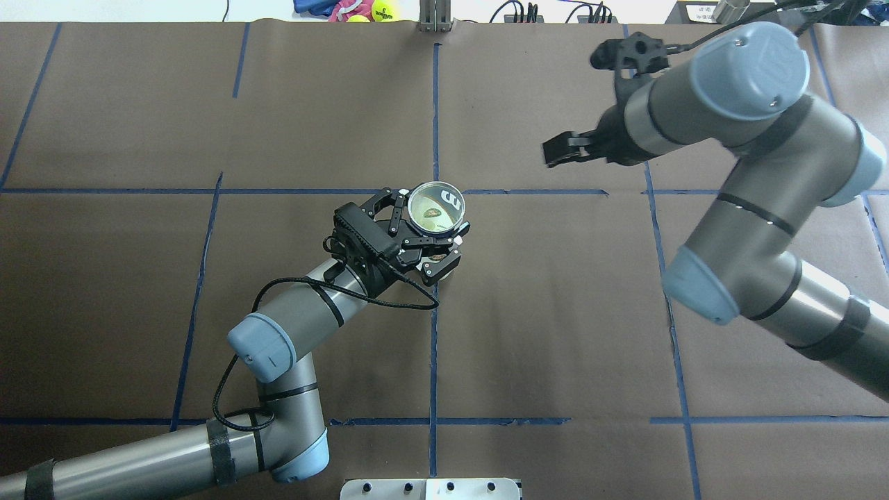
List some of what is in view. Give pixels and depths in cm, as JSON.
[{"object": "pink cloth", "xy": [365, 9], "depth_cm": 114.8}, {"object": "blue cloth", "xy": [326, 7], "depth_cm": 117.5}, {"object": "aluminium frame post", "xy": [435, 17], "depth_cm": 99.4}, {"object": "yellow tennis ball on desk", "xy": [383, 10], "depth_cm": 111.9}]
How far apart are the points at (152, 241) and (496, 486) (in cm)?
70.9
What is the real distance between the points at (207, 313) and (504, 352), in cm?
50.0
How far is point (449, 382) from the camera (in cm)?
77.6
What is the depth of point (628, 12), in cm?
119.2
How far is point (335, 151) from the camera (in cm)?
93.0
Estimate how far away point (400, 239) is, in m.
0.636
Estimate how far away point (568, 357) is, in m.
0.792
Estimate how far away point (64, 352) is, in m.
0.788
